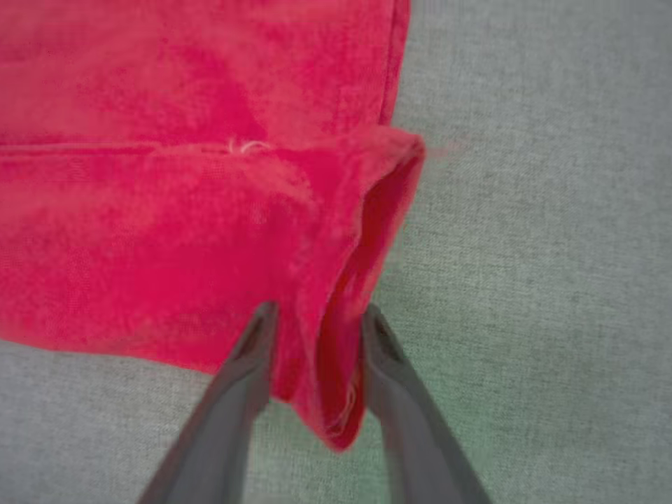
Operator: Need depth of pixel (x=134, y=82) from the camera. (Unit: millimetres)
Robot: 138 mm.
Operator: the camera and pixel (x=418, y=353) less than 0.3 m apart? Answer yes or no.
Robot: Yes.
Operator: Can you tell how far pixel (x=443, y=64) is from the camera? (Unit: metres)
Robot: 0.145 m.
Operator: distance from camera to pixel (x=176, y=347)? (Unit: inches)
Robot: 4.9 in.
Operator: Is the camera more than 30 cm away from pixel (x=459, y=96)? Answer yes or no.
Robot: No.
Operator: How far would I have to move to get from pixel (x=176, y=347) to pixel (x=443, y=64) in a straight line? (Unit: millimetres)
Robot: 153 mm.
